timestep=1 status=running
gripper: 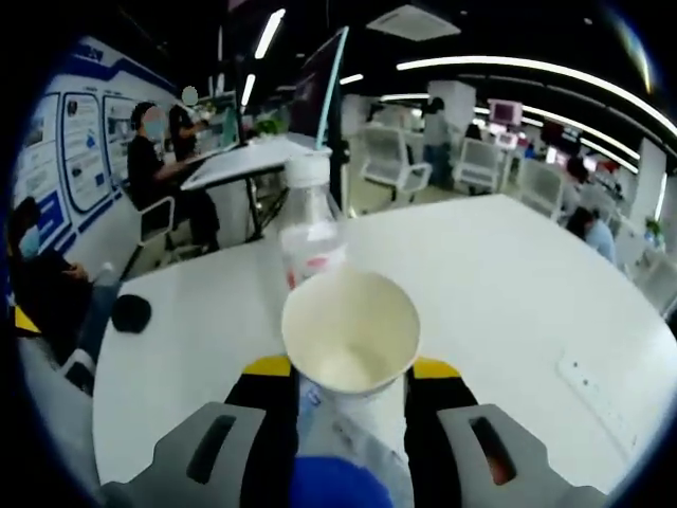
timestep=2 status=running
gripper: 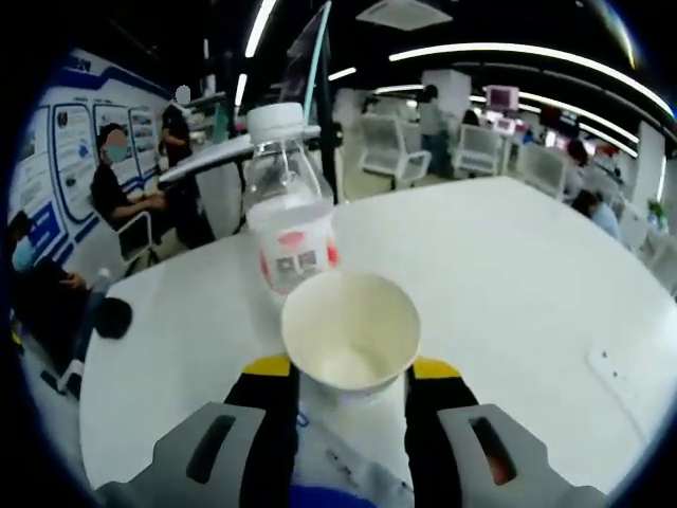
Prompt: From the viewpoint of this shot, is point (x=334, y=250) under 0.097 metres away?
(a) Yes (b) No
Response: b

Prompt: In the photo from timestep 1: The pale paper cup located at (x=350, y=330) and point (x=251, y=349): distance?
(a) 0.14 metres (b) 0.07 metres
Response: a

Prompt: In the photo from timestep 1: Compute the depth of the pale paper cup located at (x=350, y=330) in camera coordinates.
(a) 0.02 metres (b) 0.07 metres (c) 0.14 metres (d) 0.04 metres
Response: c

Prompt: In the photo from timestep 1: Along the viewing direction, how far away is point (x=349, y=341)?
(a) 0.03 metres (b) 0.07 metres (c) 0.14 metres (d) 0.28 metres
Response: c

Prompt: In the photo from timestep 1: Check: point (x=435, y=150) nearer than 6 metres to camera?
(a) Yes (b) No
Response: a

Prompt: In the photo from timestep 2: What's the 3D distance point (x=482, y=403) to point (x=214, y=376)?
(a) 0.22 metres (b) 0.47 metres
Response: a

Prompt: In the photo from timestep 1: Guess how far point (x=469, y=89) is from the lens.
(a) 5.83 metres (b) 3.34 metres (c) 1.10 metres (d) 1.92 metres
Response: b

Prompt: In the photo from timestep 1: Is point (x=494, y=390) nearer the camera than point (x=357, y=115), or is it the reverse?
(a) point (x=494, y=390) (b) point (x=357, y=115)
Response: a

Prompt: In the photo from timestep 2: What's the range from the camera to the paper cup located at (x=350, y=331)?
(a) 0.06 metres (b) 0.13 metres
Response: b

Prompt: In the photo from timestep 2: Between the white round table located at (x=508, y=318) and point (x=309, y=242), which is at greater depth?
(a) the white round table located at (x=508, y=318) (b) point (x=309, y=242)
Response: a

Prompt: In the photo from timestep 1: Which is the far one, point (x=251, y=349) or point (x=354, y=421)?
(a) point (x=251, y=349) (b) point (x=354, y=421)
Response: a

